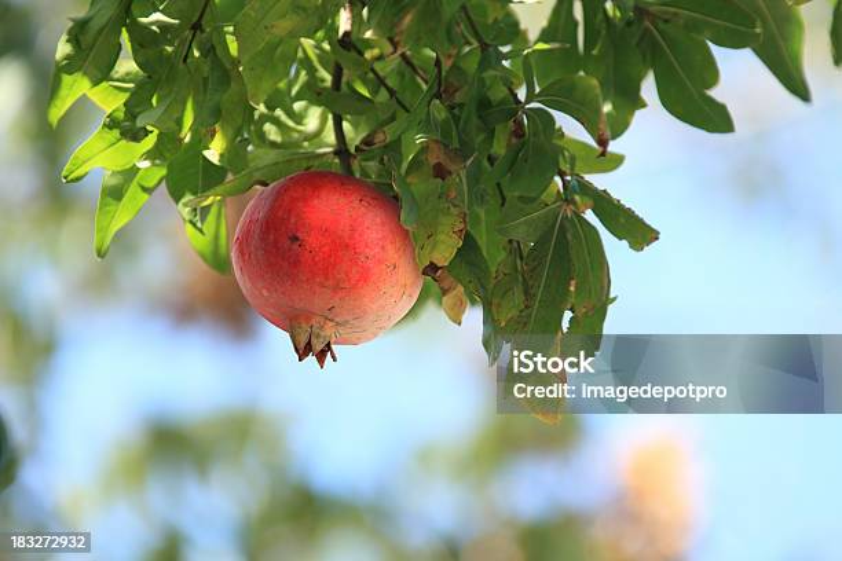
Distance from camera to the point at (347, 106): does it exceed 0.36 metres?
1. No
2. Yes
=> 2
